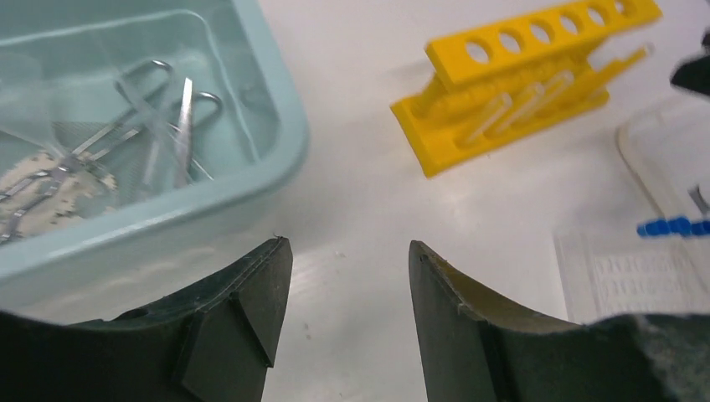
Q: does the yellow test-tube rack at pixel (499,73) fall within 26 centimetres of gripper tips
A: Yes.
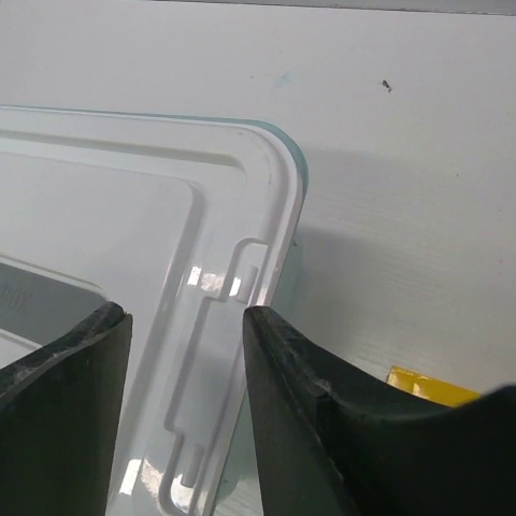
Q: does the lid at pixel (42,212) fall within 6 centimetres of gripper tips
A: No.
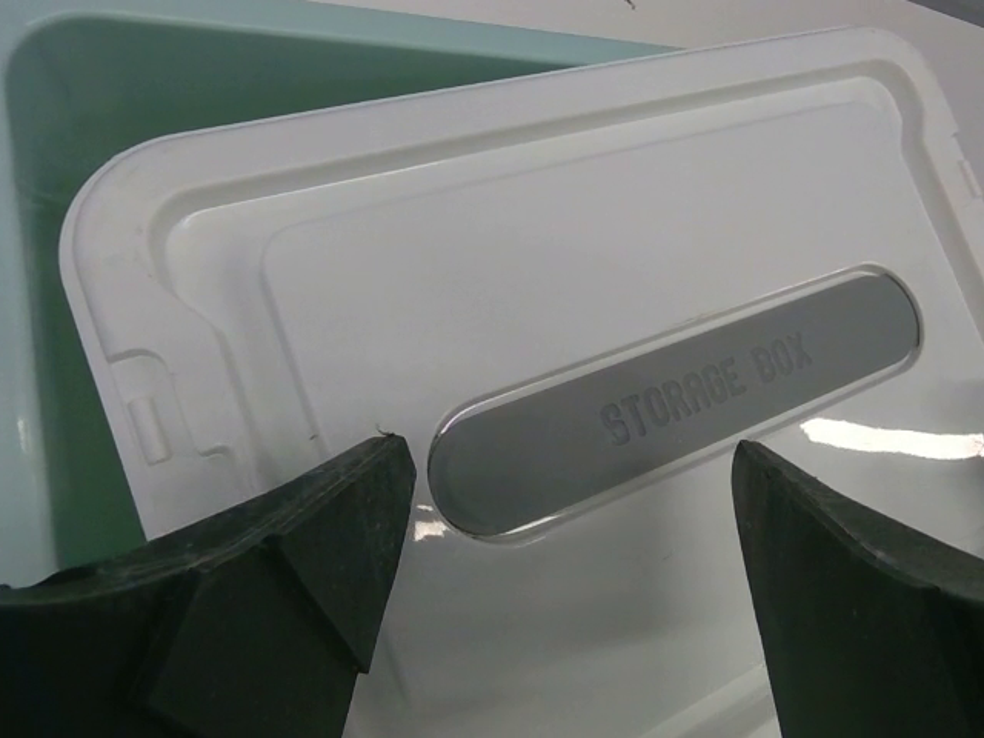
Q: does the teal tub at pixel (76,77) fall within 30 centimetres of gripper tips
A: Yes.
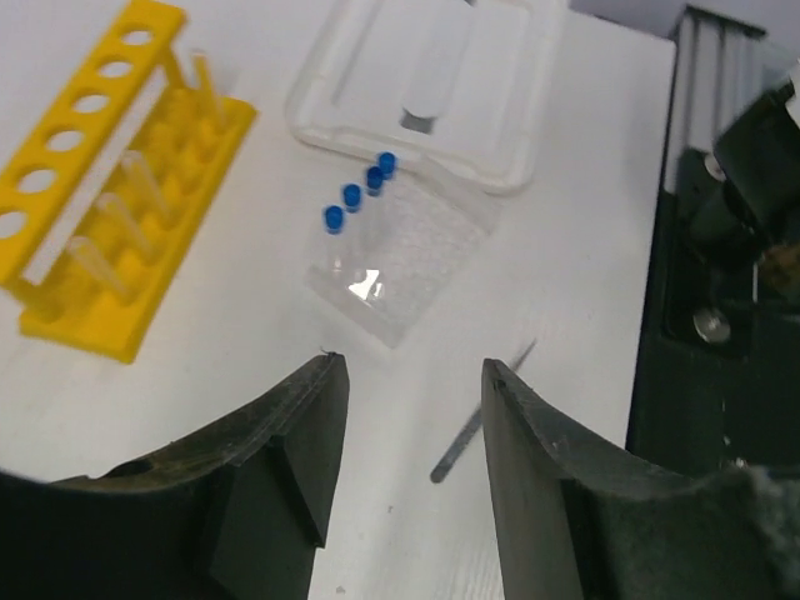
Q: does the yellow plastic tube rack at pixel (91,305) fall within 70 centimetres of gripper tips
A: Yes.
